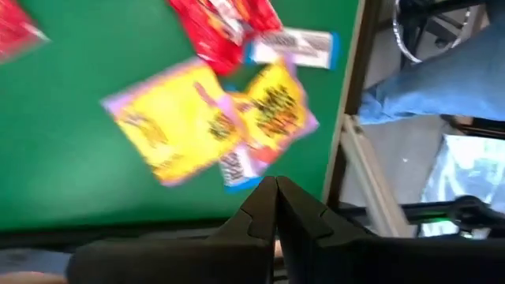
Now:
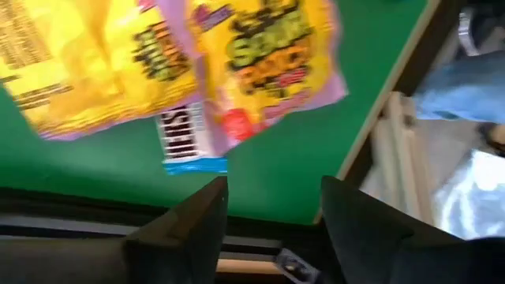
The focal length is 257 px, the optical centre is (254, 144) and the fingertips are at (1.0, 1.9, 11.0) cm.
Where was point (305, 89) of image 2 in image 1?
[296, 127]
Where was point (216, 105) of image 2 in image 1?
[252, 146]
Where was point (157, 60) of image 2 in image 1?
[220, 130]
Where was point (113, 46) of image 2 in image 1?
[198, 129]
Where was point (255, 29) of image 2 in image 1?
[266, 105]
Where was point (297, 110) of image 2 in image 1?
[295, 139]
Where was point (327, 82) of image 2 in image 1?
[306, 121]
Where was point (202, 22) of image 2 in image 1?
[241, 108]
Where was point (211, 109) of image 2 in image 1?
[250, 149]
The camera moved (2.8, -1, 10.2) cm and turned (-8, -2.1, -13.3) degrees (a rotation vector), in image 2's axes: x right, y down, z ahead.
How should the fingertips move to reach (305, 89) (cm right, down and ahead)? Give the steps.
In image 1: (296, 127)
Lens distortion: small
Corrected for the turn = (296, 127) rotated by (8, 2.1, 13.3) degrees = (314, 102)
Shift in y = 102 − 89 = 13 px
Pixels from centre = 102 − 144 = -42 px
Depth = (focal length × move down − pixels from centre × move ahead) / shift = (257 × (-1) − (-42) × 10.2) / 13 = (-257 − (-428.4)) / 13 = 171.4 / 13 = 13.2 cm
Right of the camera = (x − centre x) × depth / focal length = (305 − 254) × 13.2 / 257 = 2.6 cm
Down from the camera = (y − centre y) × depth / focal length = (89 − 144) × 13.2 / 257 = -2.8 cm
From the fingertips = (right, down, depth) − fingertips = (2.6, -2.8, 13.2) − (1.0, 1.9, 11.0) = (1.6, -4.7, 2.2) cm
Is that point where the fingertips would close? no
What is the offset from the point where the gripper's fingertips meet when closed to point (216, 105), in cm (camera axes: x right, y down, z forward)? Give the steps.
In image 1: (252, 146)
Lens distortion: small
Corrected for the turn = (252, 146) rotated by (8, 2.1, 13.3) degrees = (265, 111)
Shift in x = 265 − 216 = 49 px
Pixels from centre = 265 − 254 = 11 px
Depth = (focal length × move right − pixels from centre × move ahead) / shift = (257 × 2.8 − 11 × 10.2) / 49 = (719.6 − 112.2) / 49 = 607.4 / 49 = 12.4 cm
Right of the camera = (x − centre x) × depth / focal length = (216 − 254) × 12.4 / 257 = -1.8 cm
Down from the camera = (y − centre y) × depth / focal length = (105 − 144) × 12.4 / 257 = -1.9 cm
From the fingertips = (right, down, depth) − fingertips = (-1.8, -1.9, 12.4) − (1.0, 1.9, 11.0) = (-2.8, -3.8, 1.4) cm
Is that point where the fingertips would close? no
